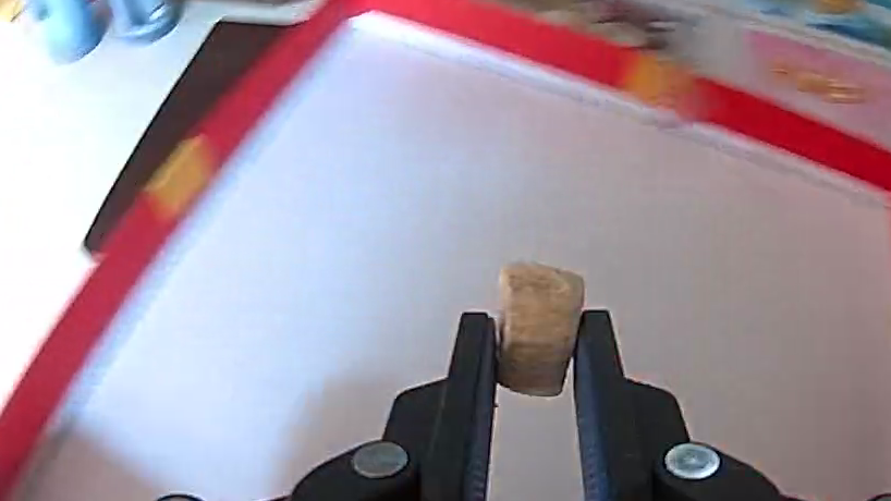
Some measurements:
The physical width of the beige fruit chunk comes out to 0.014 metres.
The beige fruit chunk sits 0.111 metres from the camera.
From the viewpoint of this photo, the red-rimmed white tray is 0.230 metres away.
